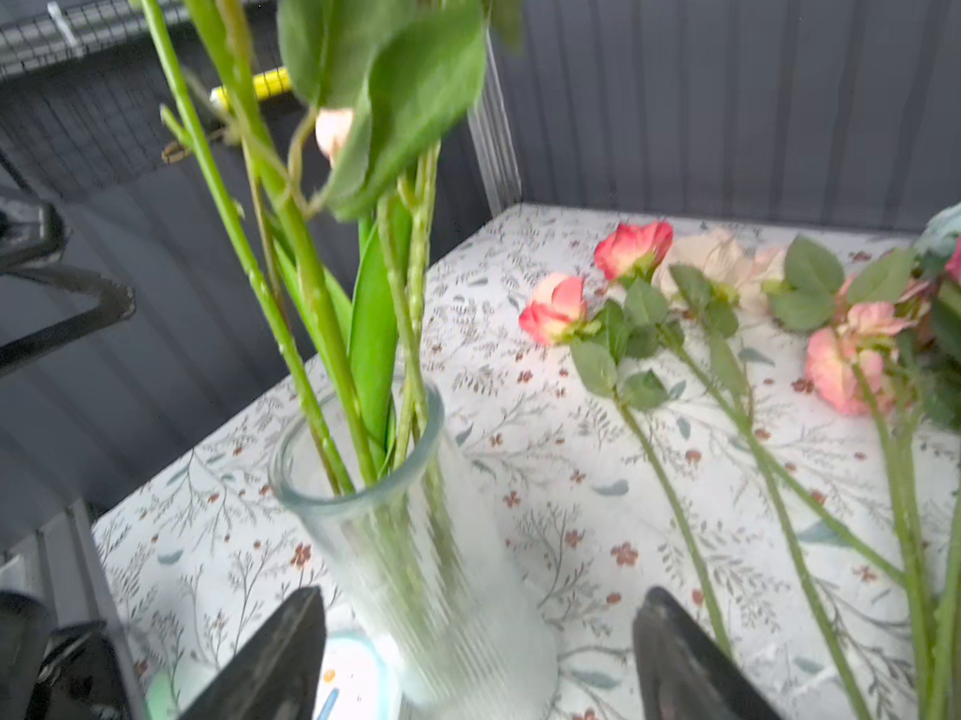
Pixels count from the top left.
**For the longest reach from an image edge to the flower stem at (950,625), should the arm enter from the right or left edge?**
left

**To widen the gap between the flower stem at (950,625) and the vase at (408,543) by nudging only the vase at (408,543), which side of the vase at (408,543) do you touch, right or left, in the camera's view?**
right

